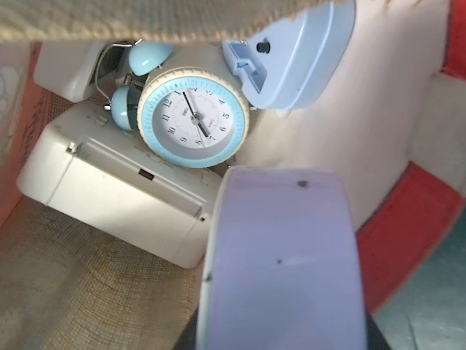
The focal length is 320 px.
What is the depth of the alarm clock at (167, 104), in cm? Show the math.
Real span: about 9.0 cm
Edge pixels: (112, 103), (249, 106)
Span in the image = sqrt((249 - 112)^2 + (106 - 103)^2) = 137 px
Depth = focal length * real span / span in the image = 320 * 9.0 / 137 = 21.0 cm
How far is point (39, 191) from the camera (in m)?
0.19
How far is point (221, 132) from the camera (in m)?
0.22
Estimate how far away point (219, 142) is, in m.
0.22
